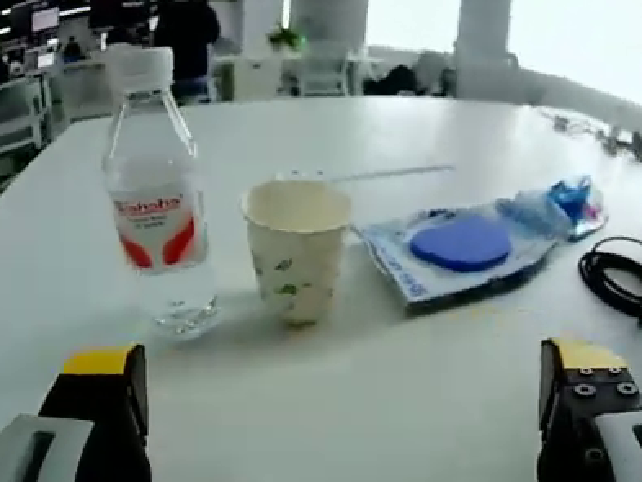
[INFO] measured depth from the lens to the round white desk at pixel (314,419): 0.17 m
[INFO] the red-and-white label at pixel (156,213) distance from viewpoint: 0.16 m
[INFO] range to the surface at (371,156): 0.54 m
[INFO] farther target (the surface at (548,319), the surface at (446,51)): The surface at (446,51)
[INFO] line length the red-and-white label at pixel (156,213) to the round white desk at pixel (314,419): 0.14 m
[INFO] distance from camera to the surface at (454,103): 1.05 m
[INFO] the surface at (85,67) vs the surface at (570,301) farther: The surface at (85,67)
